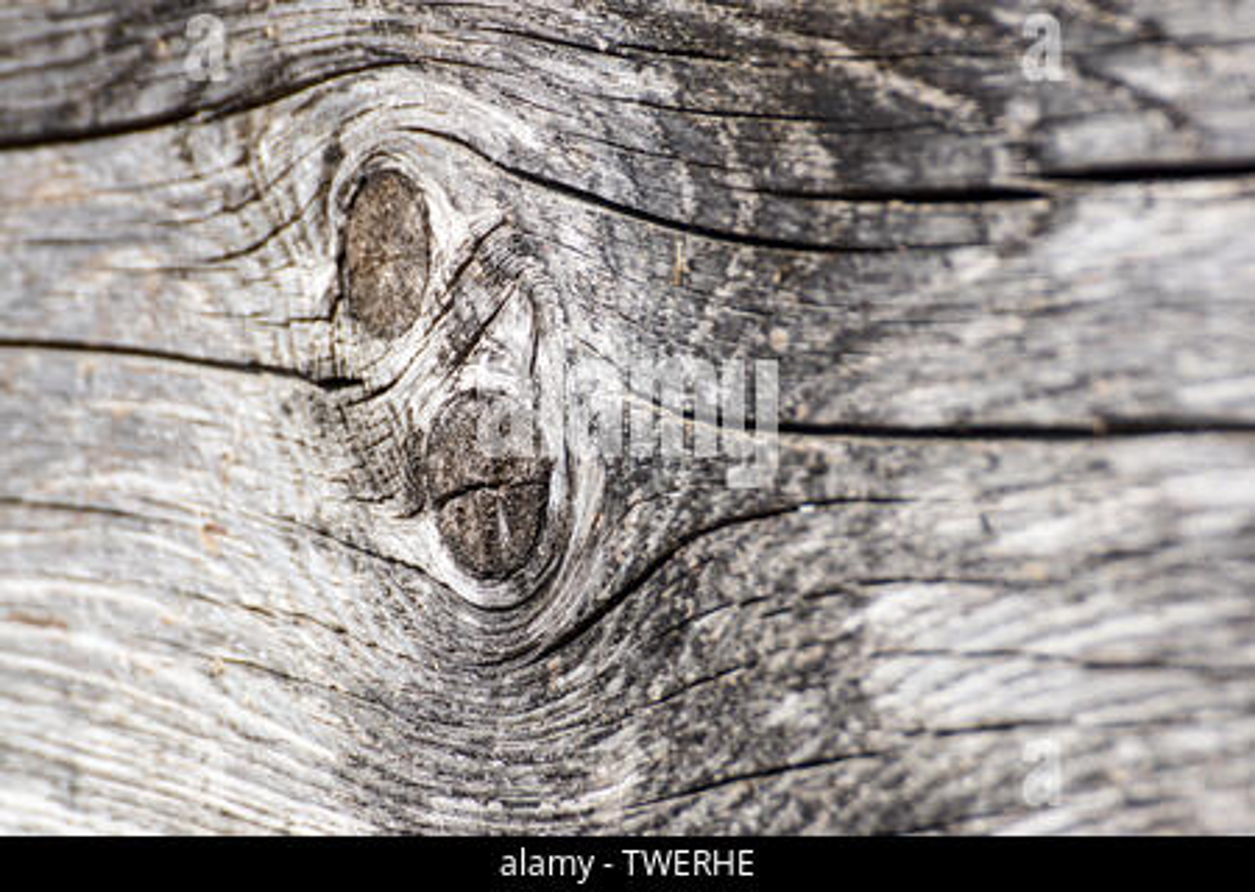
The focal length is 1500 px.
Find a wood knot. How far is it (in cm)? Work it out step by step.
Pixel: (486, 486)
Opposite edges: (472, 394), (500, 578)
Size in the image = sqrt((500 - 472)^2 + (578 - 394)^2) = 186 px
Real size ≈ 3.0 cm
Distance from the camera = focal length * real size / size in the image = 1500 * 3.0 / 186 = 24.2 cm
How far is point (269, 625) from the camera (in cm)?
26.8
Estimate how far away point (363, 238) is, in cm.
25.2
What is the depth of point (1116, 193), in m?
0.199
